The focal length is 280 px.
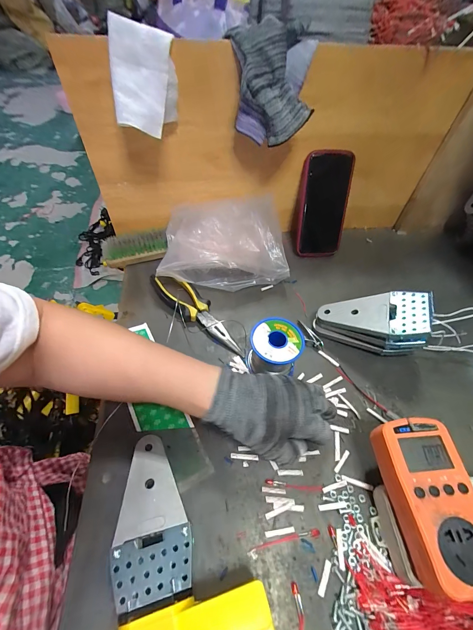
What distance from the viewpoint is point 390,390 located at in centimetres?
38.0

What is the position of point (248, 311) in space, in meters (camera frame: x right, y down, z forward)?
(0.020, -0.006, 0.455)

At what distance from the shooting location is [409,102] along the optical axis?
42.6 centimetres

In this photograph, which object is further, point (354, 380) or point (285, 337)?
point (354, 380)

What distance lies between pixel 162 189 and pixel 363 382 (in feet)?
1.44

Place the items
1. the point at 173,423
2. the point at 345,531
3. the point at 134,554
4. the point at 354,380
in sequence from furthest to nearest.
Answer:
the point at 354,380
the point at 173,423
the point at 345,531
the point at 134,554

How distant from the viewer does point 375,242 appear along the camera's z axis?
584 millimetres

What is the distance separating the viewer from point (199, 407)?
0.28 meters

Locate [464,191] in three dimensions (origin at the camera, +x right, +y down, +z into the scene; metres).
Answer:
(0.443, -0.240, 0.551)

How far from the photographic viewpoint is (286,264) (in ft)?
1.55

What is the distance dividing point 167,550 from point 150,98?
18.70 inches

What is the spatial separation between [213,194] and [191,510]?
1.481ft

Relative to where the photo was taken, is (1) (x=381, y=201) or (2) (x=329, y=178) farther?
(1) (x=381, y=201)

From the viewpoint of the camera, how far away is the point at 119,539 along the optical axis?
257mm

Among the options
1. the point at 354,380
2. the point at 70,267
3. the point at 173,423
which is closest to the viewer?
the point at 173,423

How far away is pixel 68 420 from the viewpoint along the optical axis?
2.734 ft

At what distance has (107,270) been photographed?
1.52m

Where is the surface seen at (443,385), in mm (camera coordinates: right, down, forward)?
(282, 96, 386)

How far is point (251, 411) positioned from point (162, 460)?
118 millimetres

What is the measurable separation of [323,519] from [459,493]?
0.12m

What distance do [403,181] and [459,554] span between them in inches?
21.43

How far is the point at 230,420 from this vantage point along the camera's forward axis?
272mm

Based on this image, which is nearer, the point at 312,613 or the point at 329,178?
the point at 312,613
